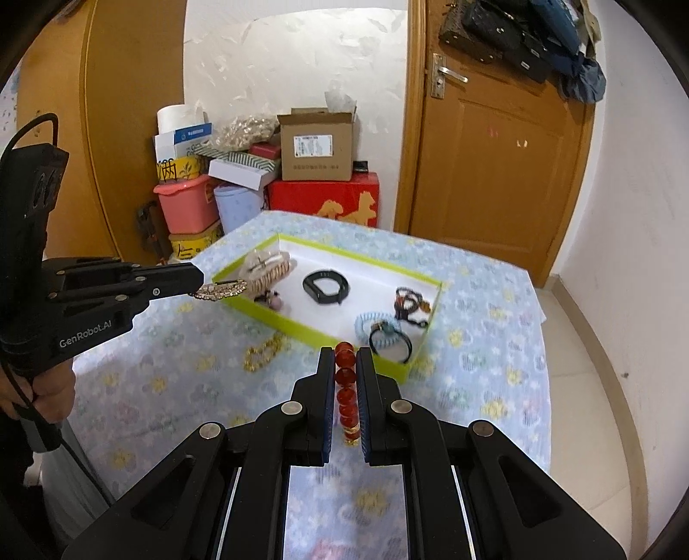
**Let me know whether the pink bin near (184, 206) is farther from the camera than 1600 millimetres. True or false?**
False

**Can you estimate how far the table stand stacked boxes near (318, 147) is from the pink bin near (184, 206)? I need it in mm. A rough figure will do. Number only.**
518

**how far away is the red box near (327, 197) from the camera in this shot
I need it in mm. A rough figure will do. Number only.**
891

**Can you tell if the flowered tablecloth near (486, 344) is more than 630 millimetres away from the camera? True or false?**
False

**Is the wooden door near (495, 172) nearer to the point the photo was taken from than the spot at (451, 222)? True or false?**
True

